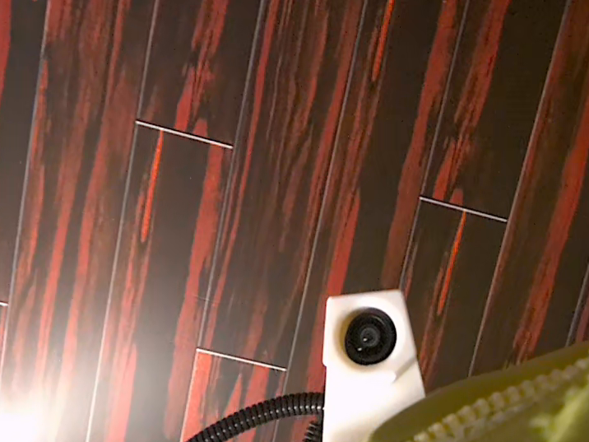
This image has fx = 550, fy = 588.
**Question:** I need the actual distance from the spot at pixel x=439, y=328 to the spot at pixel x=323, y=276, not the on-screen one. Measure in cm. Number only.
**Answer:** 15.7

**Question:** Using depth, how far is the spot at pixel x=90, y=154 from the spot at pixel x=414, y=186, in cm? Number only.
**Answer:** 37.8

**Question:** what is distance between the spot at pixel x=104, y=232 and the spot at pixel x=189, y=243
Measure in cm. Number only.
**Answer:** 9.9

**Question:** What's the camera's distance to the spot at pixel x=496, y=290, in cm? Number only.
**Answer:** 66.1

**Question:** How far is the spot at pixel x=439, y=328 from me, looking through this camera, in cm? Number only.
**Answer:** 66.3

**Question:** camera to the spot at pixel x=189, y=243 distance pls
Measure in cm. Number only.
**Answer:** 67.0

